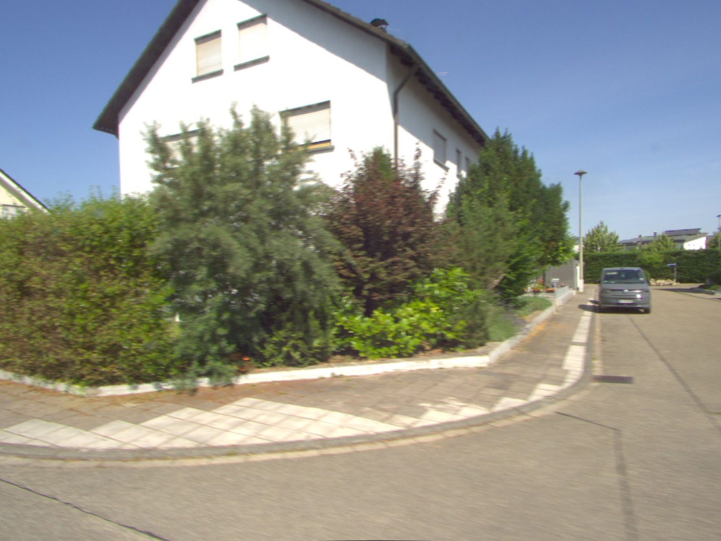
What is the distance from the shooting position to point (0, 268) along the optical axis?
6.00 m

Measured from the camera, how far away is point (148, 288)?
5452 millimetres

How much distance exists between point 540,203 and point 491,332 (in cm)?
529

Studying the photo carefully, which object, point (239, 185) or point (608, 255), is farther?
point (608, 255)

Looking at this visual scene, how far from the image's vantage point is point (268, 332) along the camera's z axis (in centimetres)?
684

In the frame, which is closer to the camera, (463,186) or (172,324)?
(172,324)

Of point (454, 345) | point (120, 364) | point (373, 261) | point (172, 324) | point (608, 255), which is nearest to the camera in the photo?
point (172, 324)

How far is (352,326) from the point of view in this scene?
707 centimetres

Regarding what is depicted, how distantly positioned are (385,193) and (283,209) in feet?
8.38

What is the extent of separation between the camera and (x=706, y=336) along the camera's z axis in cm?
1082

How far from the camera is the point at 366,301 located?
300 inches

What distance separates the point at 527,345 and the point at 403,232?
4.32 metres

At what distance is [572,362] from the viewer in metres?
7.75

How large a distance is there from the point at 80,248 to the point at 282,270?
2.51 metres

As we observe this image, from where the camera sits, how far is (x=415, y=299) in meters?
7.62

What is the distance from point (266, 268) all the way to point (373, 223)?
193cm

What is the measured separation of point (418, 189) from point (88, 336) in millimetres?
5425

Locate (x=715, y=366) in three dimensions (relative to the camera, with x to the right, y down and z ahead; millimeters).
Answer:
(5981, 1545, 7242)

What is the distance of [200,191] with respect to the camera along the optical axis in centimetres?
552

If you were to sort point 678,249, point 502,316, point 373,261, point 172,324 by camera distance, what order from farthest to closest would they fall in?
point 678,249, point 502,316, point 373,261, point 172,324

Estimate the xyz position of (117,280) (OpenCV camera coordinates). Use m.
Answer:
(-2.87, 0.11, 5.31)

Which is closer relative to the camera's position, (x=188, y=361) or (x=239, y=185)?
(x=239, y=185)

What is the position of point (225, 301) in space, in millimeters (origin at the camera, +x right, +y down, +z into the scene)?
(-1679, 377, 5544)
